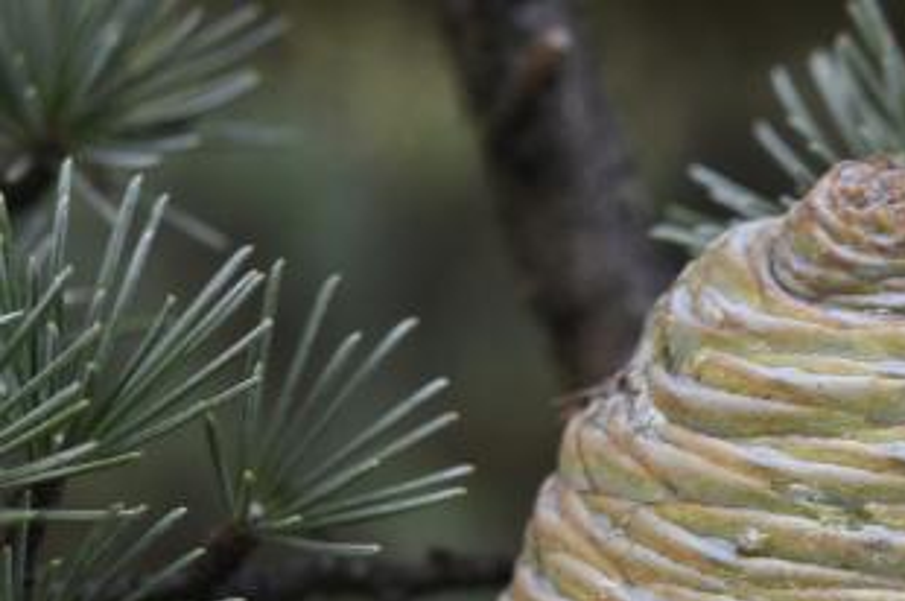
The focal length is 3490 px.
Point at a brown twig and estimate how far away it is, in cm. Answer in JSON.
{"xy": [334, 584], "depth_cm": 34.5}
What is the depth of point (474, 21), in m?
0.40
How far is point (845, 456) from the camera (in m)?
0.29
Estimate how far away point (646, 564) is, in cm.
29.5
